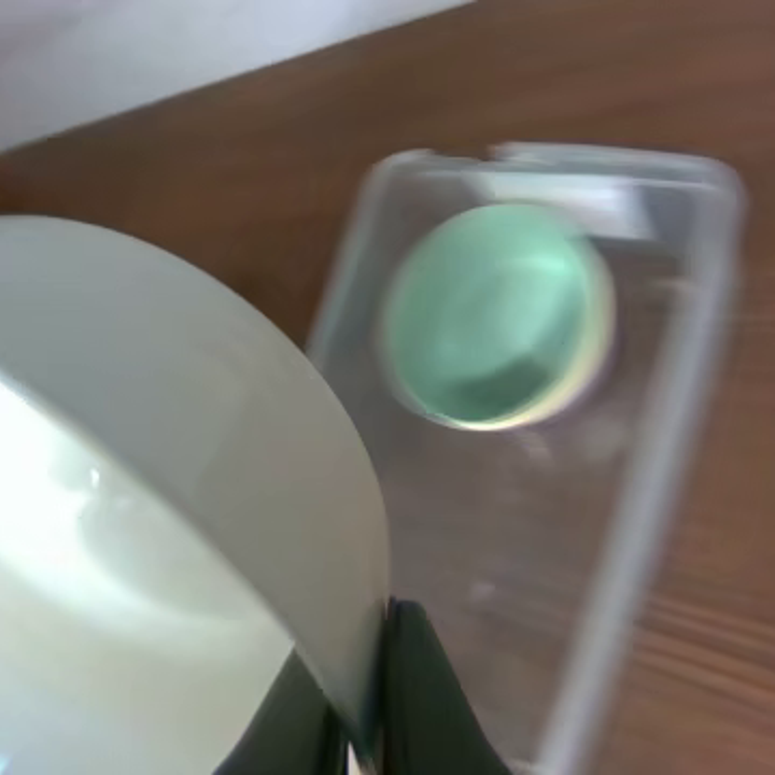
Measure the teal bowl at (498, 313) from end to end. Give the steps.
Physical span ≈ 12.4 cm
Endpoints: (382, 317), (614, 317)
Span in the image = 614 - 382 = 232 px
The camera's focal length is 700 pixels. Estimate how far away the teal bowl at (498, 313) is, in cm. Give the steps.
Depth = focal length × physical span / span in the image = 700 × 12.4 / 232 = 37.4 cm
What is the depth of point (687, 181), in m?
0.304
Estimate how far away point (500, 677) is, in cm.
38.5
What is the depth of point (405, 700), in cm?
6.7
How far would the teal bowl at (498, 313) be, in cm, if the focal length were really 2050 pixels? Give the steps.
Depth = focal length × physical span / span in the image = 2050 × 12.4 / 232 = 109.6 cm
